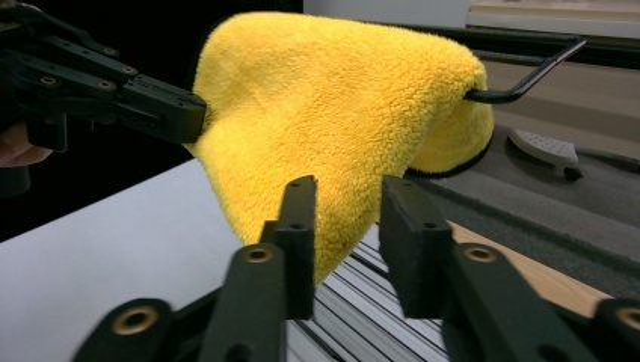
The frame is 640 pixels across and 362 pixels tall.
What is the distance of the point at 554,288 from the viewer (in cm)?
36.0

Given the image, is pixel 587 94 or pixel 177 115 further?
pixel 587 94

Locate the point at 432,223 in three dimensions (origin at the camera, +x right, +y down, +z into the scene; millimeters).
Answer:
(26, 10, 74)

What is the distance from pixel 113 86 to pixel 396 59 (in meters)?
0.14

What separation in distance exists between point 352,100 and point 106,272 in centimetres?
41.3

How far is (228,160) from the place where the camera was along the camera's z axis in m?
0.17

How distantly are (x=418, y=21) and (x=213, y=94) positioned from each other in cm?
131.2

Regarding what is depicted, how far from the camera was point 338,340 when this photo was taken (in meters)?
0.32

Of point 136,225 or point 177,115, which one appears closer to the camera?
point 177,115

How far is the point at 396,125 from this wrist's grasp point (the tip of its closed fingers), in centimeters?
3.8

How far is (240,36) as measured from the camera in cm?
17.5

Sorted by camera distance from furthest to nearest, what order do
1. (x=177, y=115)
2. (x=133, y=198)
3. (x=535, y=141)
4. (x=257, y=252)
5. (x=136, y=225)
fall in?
(x=535, y=141) > (x=133, y=198) > (x=136, y=225) > (x=177, y=115) > (x=257, y=252)

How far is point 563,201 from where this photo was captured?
53.26 inches

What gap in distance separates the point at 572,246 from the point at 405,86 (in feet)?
4.53

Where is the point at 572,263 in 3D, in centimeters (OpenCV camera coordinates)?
(86.4, 28.2, 110.9)

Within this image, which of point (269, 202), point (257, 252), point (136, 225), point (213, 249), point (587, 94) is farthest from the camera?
point (587, 94)

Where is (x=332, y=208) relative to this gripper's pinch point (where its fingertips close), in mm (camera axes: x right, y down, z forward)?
(-3, 5, 19)

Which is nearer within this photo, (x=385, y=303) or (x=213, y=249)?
(x=385, y=303)

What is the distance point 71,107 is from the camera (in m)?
0.15

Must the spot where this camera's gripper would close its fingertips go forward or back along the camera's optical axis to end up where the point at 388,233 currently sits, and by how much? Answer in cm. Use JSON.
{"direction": "back", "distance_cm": 2.0}

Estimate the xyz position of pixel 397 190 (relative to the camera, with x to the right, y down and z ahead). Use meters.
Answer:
(0.022, 0.003, 0.093)

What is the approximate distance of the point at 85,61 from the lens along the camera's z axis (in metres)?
0.18

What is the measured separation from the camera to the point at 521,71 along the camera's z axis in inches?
45.27

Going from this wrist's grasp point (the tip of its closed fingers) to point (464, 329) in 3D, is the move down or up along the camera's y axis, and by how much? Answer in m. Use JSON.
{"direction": "down", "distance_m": 0.024}

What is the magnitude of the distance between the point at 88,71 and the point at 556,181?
1757 mm

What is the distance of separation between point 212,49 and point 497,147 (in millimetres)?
1859

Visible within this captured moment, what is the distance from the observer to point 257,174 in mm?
156
